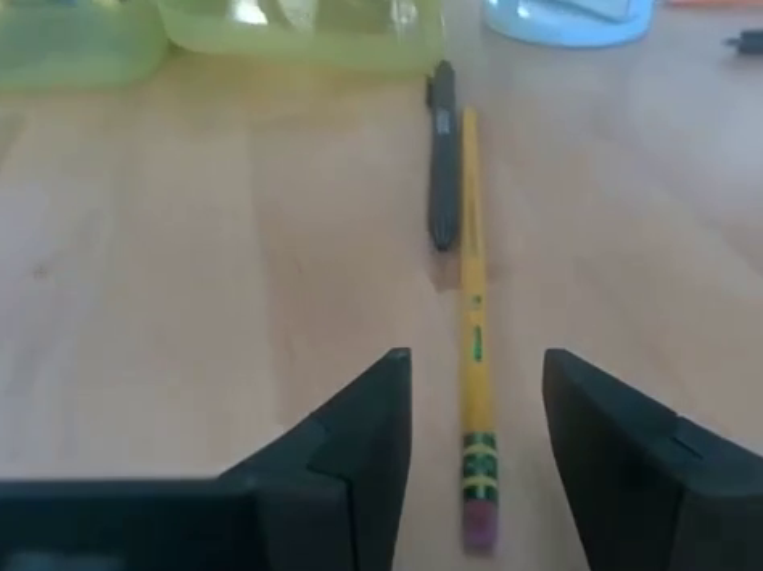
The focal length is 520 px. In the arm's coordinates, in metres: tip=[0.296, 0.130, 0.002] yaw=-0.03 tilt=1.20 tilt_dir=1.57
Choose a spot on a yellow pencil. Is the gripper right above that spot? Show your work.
Yellow pencil: at (475, 370)
Where the gripper would land: (486, 416)
Offset right in the picture ≈ -0.001 m
Offset up in the picture ≈ 0.014 m
Picture right, in the arm's axes = (cos(yaw), sin(yaw)) = (cos(-0.03), sin(-0.03)) = (1.000, -0.030)
Picture up, in the arm's axes = (-sin(yaw), cos(yaw)) = (0.030, 1.000)
Move = offset right × picture right + offset up × picture up = -0.001 × (1.000, -0.030) + 0.014 × (0.030, 1.000) = (-0.001, 0.014) m
Goal = tip + move = (0.296, 0.130) + (-0.001, 0.014) = (0.295, 0.144) m
Length of the move = √((-0.001)² + 0.014²) = 0.014 m
Lined up (within 0.02 m)? 0.014 < 0.02, so yes
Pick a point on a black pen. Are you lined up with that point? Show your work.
Black pen: at (441, 153)
Where the gripper would land: (486, 416)
Offset right in the picture ≈ -0.010 m
Offset up in the picture ≈ 0.117 m
Picture right, in the arm's axes = (cos(yaw), sin(yaw)) = (cos(-0.03), sin(-0.03)) = (1.000, -0.030)
Picture up, in the arm's axes = (-sin(yaw), cos(yaw)) = (0.030, 1.000)
Move = offset right × picture right + offset up × picture up = -0.010 × (1.000, -0.030) + 0.117 × (0.030, 1.000) = (-0.006, 0.117) m
Goal = tip + move = (0.296, 0.130) + (-0.006, 0.117) = (0.290, 0.247) m
Length of the move = √((-0.006)² + 0.117²) = 0.117 m
Lined up (within 0.02 m)? 0.117 ≥ 0.02, so no
